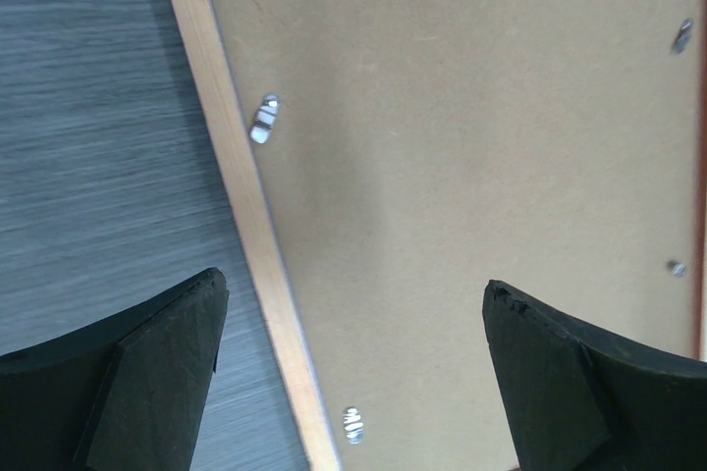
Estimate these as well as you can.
Centering the tool tip on the pale border strip located at (243, 186) calls for a sideways translation of 55 millimeters left.
Moving straight along its axis, the tool tip reaches the level of the pale border strip located at (243, 186) after 66 millimeters.
